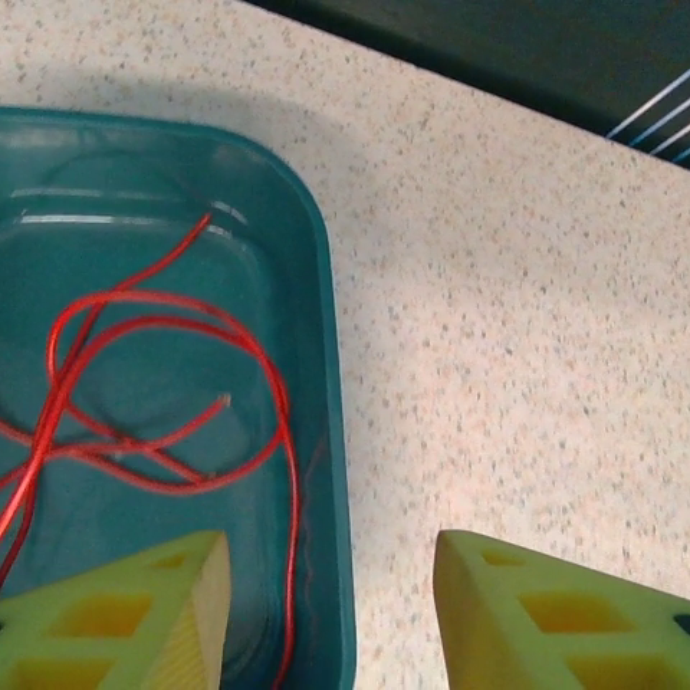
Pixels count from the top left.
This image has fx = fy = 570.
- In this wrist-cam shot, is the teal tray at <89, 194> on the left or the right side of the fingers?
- Left.
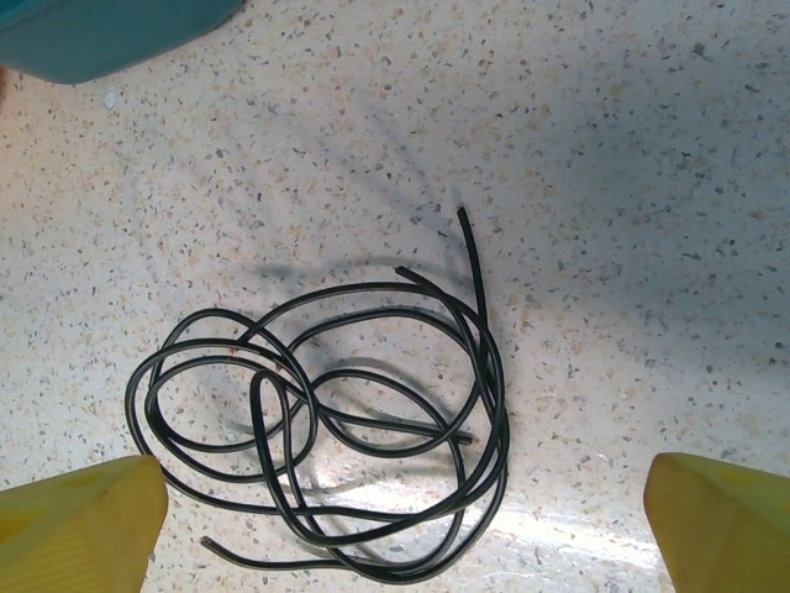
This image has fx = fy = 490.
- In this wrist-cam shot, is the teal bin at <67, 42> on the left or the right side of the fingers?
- Left.
